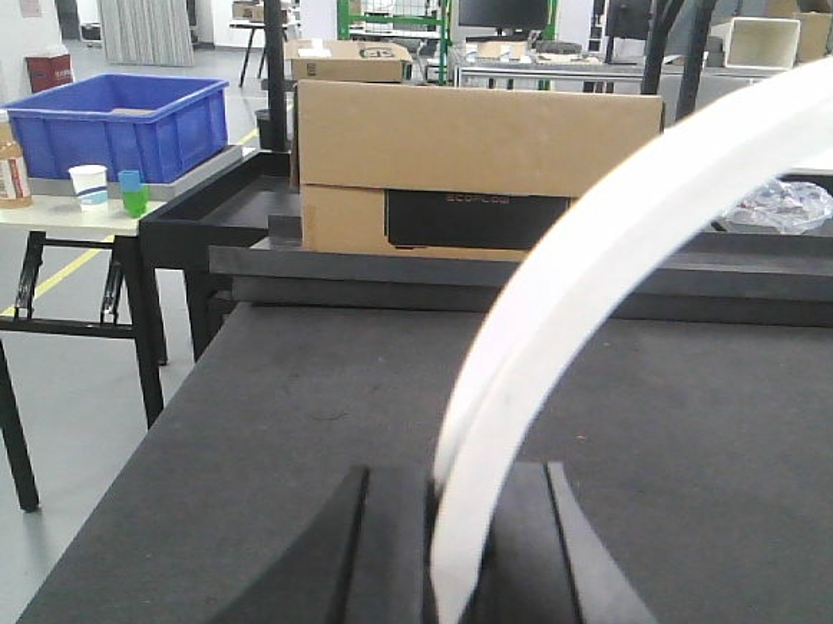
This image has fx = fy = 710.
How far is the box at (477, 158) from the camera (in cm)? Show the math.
Real size ≈ 21.4 cm
Edges: (473, 257), (481, 89)
Size in pixels = sqrt((481 - 473)^2 + (257 - 89)^2) = 168 px
Depth = focal length * real size / size in pixels = 710 * 21.4 / 168 = 90.4 cm
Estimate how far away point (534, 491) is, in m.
0.098
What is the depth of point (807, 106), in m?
0.082
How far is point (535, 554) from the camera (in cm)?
8.6
